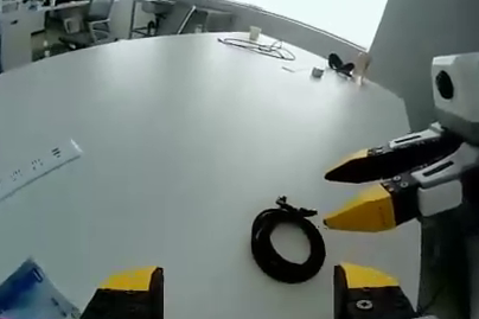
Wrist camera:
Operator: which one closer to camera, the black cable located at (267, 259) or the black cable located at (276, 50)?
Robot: The black cable located at (267, 259).
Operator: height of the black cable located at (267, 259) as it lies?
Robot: 1.7 cm.
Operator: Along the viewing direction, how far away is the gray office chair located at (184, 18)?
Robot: 117.7 cm.
